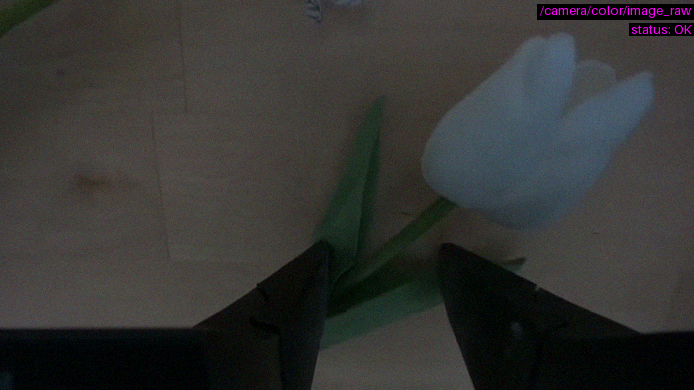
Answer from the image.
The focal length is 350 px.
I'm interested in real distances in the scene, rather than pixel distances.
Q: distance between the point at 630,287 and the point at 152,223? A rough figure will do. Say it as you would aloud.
one hundred fifty-six millimetres
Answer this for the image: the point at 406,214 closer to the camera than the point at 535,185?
no
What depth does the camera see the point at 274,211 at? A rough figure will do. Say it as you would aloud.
one hundred eight millimetres
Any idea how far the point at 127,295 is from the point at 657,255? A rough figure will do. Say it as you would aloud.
one hundred seventy-four millimetres
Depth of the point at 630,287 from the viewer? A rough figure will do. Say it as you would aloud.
one hundred fourteen millimetres
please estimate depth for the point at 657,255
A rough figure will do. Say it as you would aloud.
one hundred eleven millimetres
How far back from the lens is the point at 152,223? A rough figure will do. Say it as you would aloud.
one hundred nine millimetres
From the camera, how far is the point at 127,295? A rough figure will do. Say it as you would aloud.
one hundred seventeen millimetres
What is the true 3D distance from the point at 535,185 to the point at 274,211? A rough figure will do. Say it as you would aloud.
seventy-two millimetres
